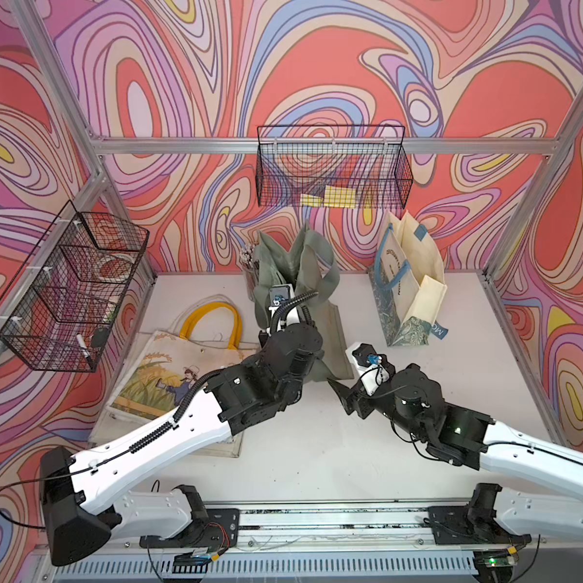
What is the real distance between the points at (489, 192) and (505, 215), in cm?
11.2
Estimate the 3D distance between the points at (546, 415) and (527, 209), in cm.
58.3
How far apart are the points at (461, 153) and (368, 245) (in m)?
0.375
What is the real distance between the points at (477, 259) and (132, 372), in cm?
114.7
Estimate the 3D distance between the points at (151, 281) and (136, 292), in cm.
7.4
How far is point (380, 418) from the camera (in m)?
0.912
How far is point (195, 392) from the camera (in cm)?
47.6
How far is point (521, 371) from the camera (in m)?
1.009
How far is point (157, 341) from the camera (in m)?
0.991
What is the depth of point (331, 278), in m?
0.819
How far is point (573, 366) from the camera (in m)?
0.884
